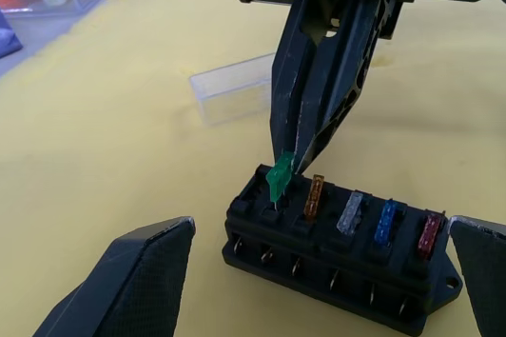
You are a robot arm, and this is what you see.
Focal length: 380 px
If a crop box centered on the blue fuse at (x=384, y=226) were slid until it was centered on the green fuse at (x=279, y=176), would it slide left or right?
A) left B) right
A
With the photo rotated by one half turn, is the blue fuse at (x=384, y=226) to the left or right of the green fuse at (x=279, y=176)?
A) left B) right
A
